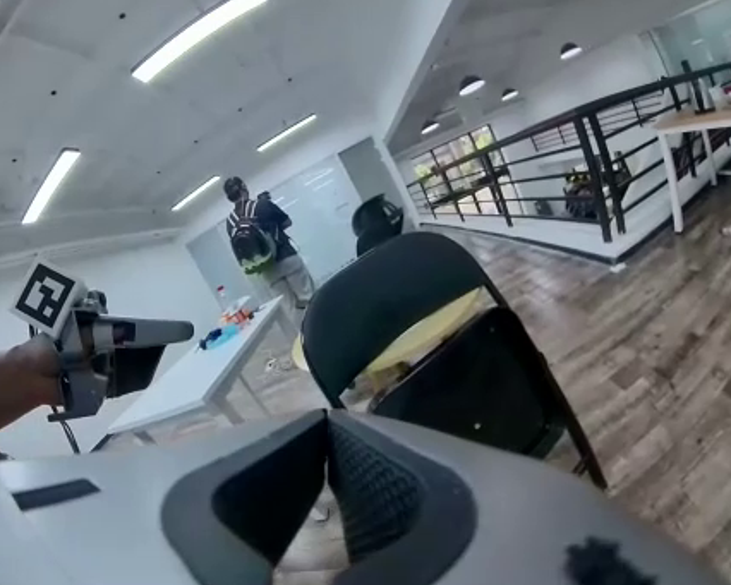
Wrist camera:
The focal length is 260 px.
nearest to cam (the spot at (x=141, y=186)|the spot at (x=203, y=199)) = The spot at (x=141, y=186).
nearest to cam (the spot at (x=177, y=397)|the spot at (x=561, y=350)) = The spot at (x=177, y=397).
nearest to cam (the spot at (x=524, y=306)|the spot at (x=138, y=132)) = The spot at (x=524, y=306).
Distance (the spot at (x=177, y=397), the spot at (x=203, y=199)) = 5.68 metres.
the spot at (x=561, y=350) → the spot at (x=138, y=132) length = 5.23 metres.
